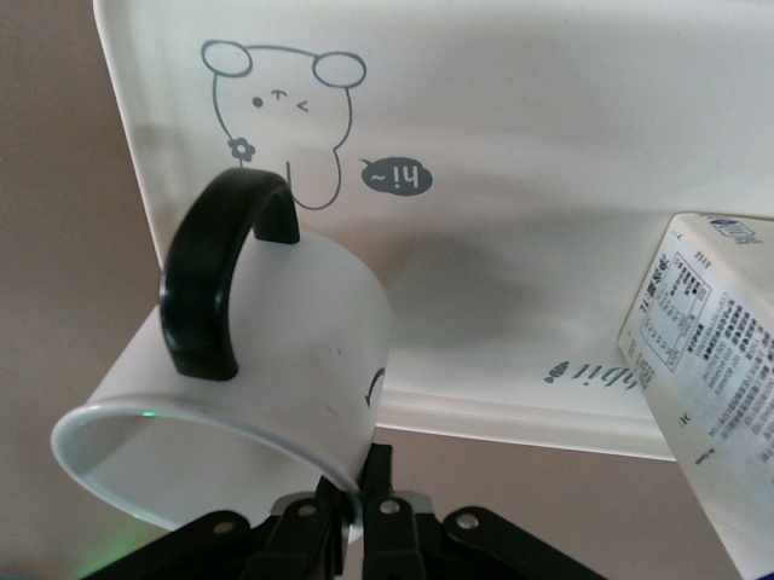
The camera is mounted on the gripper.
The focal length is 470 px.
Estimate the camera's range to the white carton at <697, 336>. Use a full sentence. The camera is separated from the white carton at <697, 336> by 16.7 centimeters.
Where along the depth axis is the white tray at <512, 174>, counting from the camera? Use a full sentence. The camera sees the white tray at <512, 174> at a depth of 18.4 centimeters.
